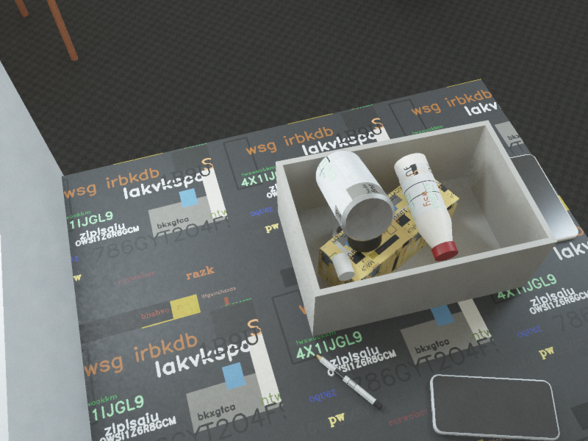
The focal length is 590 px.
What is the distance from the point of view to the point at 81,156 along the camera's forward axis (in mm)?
2085

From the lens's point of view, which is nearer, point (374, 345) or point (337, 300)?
point (337, 300)

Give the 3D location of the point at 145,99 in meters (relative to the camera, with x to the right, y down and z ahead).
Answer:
(-0.565, -0.461, 2.235)

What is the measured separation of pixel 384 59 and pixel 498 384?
1.839 metres

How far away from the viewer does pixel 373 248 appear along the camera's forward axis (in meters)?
0.731

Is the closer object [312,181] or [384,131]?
[312,181]

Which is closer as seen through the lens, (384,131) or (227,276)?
(227,276)

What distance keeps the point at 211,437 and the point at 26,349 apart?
0.251m

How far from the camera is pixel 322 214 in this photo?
86.3 centimetres

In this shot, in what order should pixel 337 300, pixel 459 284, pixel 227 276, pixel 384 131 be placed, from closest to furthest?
pixel 337 300, pixel 459 284, pixel 227 276, pixel 384 131

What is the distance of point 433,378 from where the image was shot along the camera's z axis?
0.724 m

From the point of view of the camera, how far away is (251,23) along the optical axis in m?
2.469

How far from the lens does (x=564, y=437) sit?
2.278 ft

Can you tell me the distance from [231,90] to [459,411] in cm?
177.6

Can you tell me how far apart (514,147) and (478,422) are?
44.9 cm

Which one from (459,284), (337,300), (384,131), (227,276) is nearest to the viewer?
(337,300)

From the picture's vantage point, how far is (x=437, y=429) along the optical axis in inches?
27.24

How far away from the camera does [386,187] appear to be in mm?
869

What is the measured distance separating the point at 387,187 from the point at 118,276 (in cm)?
40.7

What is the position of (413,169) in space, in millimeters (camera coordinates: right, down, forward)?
(154, -66, 756)

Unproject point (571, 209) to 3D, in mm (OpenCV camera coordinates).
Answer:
(927, -36, 1956)

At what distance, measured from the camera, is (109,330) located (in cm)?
76.9

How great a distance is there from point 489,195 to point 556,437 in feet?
1.067
